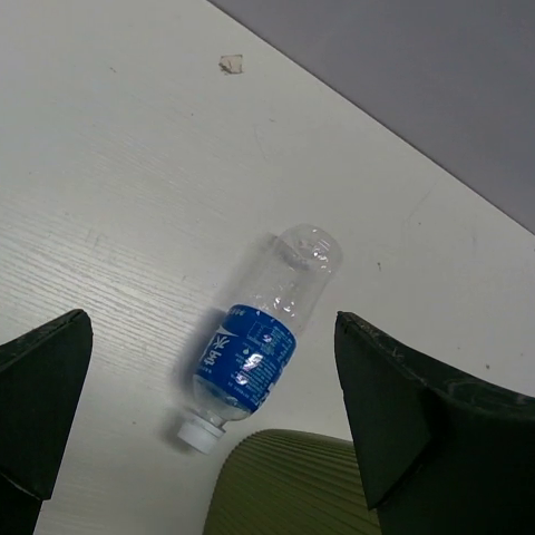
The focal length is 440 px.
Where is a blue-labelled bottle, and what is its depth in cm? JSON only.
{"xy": [249, 351], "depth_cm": 33.6}
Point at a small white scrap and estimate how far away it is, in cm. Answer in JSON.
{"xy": [231, 64], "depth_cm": 44.3}
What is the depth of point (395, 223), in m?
0.51
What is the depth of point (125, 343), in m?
0.36
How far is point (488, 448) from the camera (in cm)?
6.0
